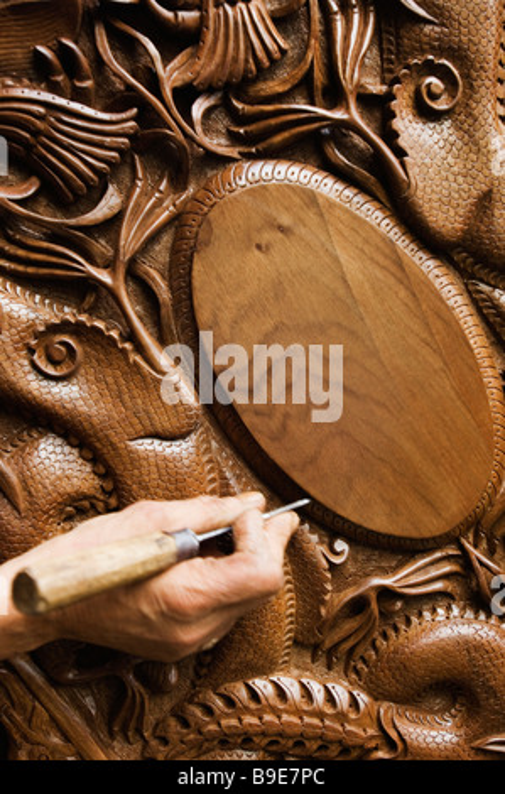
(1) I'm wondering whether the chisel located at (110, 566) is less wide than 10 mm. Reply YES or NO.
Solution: NO
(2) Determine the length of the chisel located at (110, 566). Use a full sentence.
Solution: The estimate for the length of the chisel located at (110, 566) is 190 mm.
